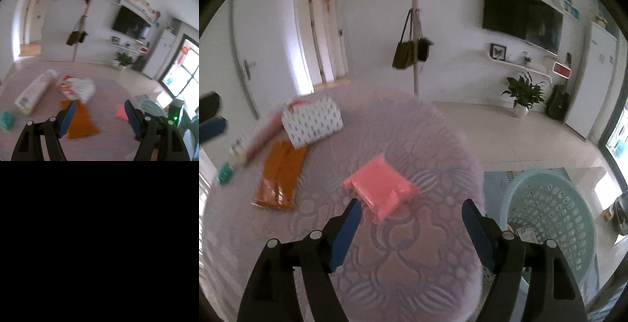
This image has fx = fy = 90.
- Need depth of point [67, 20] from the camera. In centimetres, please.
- 115 cm
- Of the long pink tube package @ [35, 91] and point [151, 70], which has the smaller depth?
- The long pink tube package @ [35, 91]
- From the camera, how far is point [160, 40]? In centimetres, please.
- 183 cm
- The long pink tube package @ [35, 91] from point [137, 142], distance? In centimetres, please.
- 32 cm
